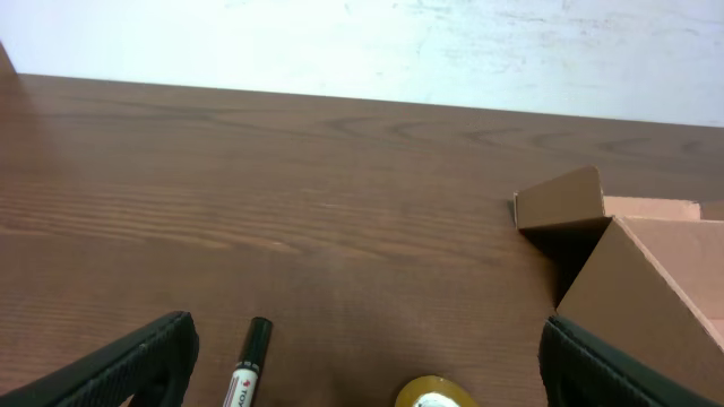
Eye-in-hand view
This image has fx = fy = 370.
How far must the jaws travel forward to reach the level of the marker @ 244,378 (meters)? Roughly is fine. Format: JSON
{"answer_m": 0.08}
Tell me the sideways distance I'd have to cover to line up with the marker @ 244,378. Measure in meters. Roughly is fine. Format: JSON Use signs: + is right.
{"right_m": -0.07}
